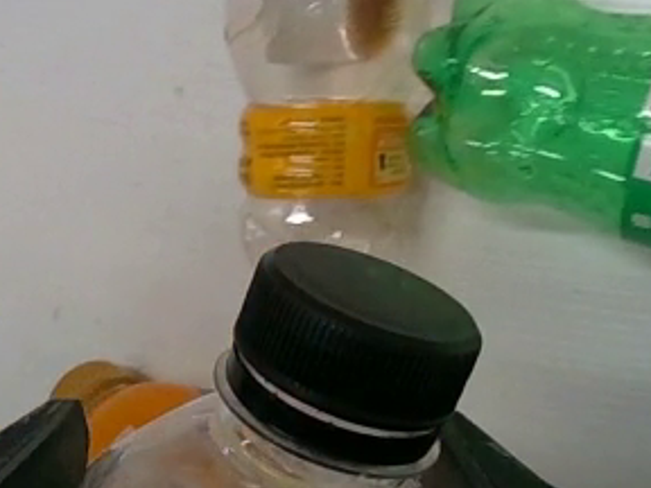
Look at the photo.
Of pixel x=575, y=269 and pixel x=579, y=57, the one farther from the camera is pixel x=575, y=269.
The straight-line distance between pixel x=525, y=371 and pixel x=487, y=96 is 10.1 cm.
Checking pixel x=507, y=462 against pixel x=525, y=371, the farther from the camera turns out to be pixel x=525, y=371.
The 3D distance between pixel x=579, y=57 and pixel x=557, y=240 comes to 7.6 cm.
